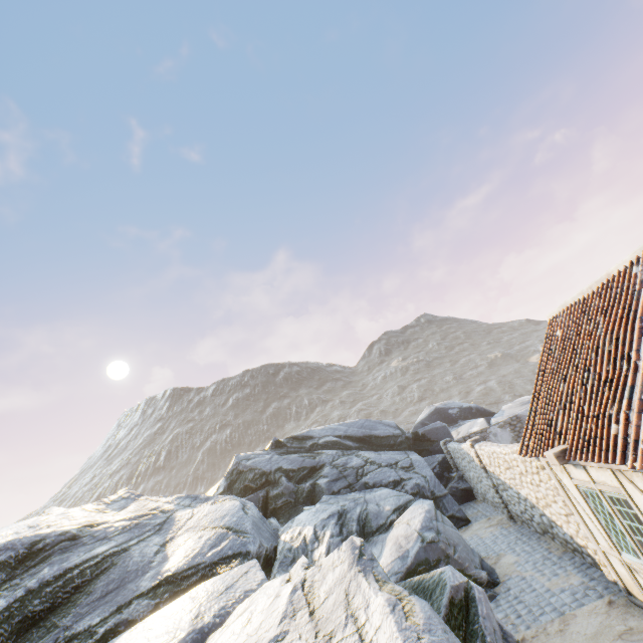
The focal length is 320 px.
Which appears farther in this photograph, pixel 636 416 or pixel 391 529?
pixel 391 529

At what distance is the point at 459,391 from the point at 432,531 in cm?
5916

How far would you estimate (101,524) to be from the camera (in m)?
11.3

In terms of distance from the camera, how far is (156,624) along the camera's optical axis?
641cm

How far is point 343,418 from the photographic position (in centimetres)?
7212

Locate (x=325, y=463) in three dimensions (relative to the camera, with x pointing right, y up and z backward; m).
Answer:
(0.20, -8.07, -18.25)

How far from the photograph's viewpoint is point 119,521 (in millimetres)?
11523

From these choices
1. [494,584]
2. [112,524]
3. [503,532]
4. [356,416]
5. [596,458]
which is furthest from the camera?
[356,416]

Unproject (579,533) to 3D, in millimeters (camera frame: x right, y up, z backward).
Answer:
(6488, -5349, -8094)

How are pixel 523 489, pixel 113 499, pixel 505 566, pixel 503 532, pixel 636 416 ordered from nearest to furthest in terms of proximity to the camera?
pixel 636 416 → pixel 505 566 → pixel 523 489 → pixel 503 532 → pixel 113 499

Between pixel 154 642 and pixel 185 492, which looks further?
pixel 185 492

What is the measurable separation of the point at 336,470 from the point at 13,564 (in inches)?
500

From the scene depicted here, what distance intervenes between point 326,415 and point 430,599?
77.7 meters

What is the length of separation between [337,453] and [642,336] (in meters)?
16.5

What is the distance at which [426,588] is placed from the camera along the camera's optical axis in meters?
4.84

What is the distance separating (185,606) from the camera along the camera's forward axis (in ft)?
22.0

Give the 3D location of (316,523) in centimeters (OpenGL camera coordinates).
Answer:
(-16, -730, -1159)

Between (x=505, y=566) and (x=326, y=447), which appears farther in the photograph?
(x=326, y=447)

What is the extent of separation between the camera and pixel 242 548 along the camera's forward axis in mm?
9102

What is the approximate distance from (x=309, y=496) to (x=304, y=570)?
12.4 meters

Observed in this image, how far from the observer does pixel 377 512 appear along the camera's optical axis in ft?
38.6

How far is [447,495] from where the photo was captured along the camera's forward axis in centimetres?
1524

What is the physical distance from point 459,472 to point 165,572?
625 inches
